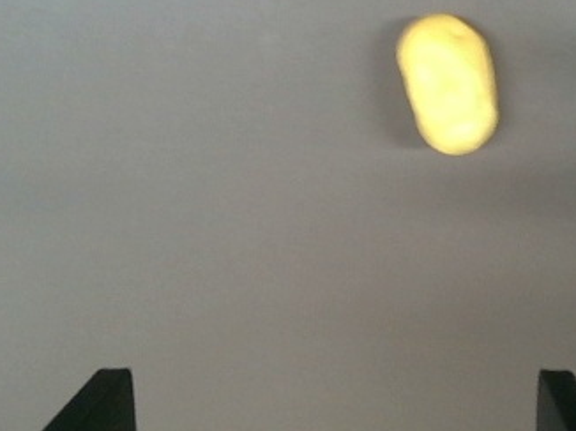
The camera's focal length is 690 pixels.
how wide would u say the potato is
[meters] 0.059
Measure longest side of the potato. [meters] 0.094
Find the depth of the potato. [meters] 0.439
